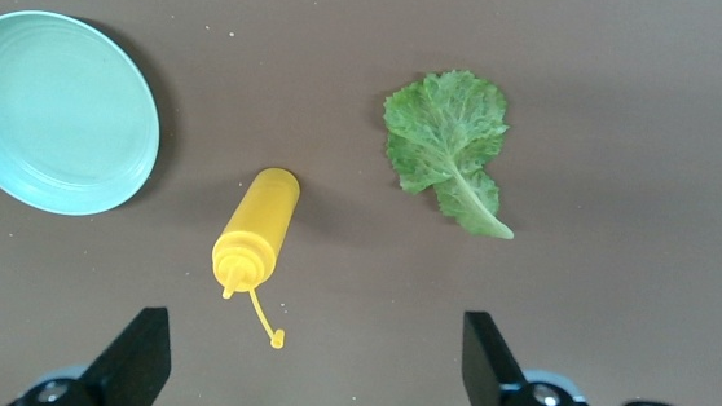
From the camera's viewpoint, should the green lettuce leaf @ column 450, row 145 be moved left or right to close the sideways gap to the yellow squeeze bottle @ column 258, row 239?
left
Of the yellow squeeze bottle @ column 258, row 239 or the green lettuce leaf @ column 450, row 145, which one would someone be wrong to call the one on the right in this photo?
the yellow squeeze bottle
